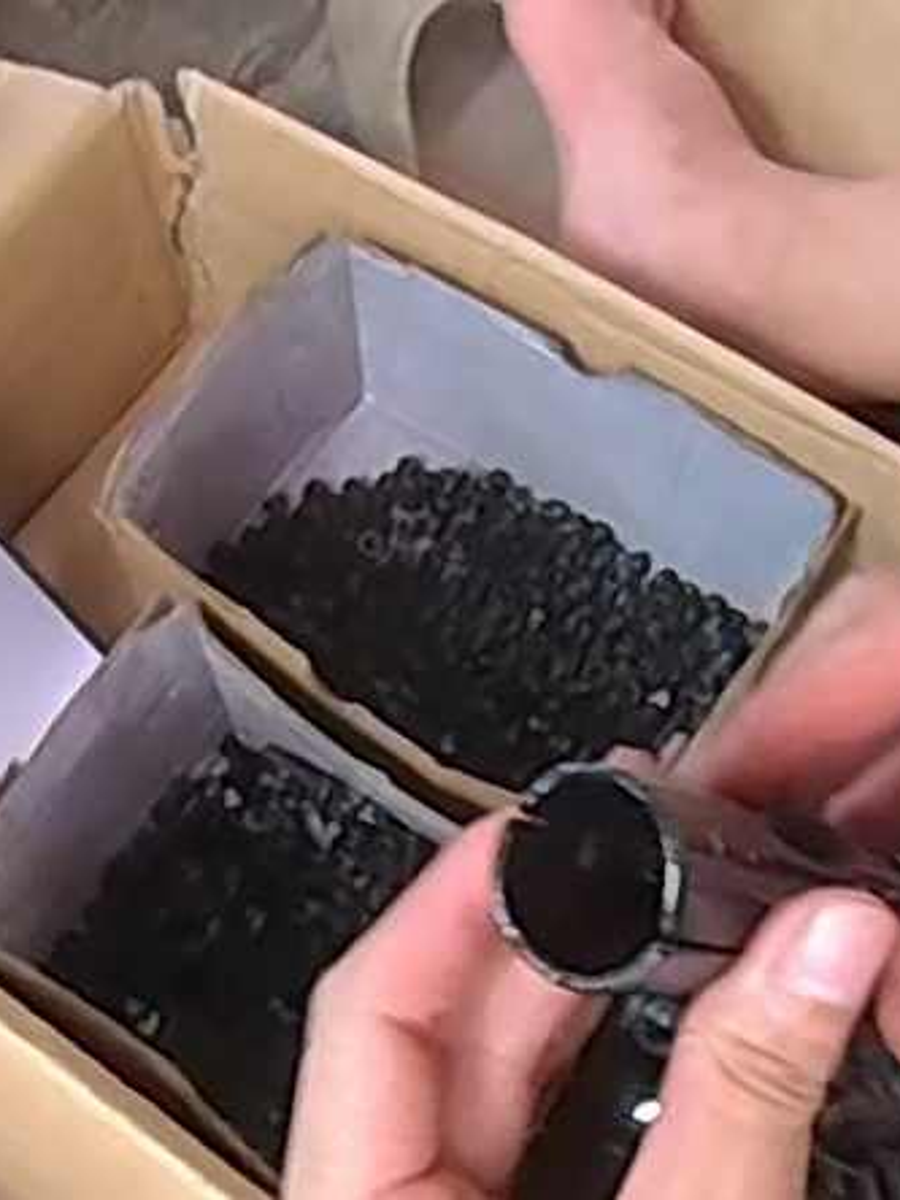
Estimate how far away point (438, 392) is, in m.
0.53
